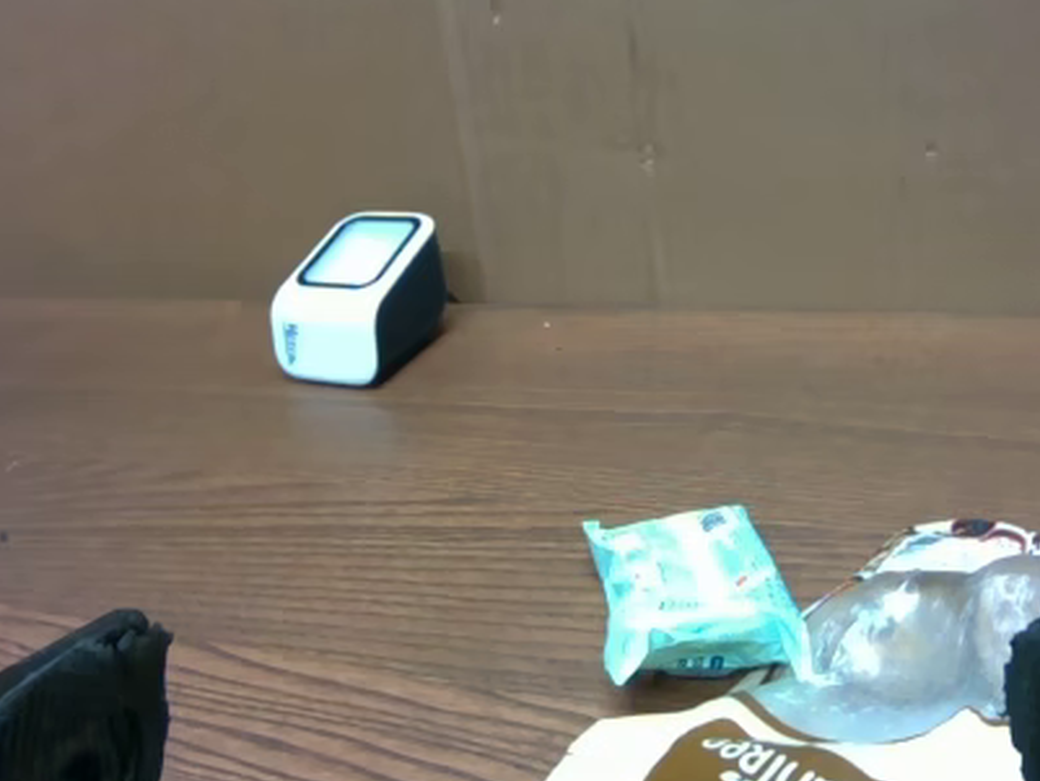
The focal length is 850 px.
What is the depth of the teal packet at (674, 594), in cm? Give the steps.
Real size ≈ 7.0 cm
Edge pixels: (604, 602), (785, 584)
Apparent size = √((785 - 604)² + (602 - 584)²) = 182 px
Depth = focal length · real size / apparent size = 850 · 7.0 / 182 = 32.7 cm
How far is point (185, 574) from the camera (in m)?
0.414
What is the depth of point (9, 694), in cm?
7.2
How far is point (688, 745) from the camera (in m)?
0.250
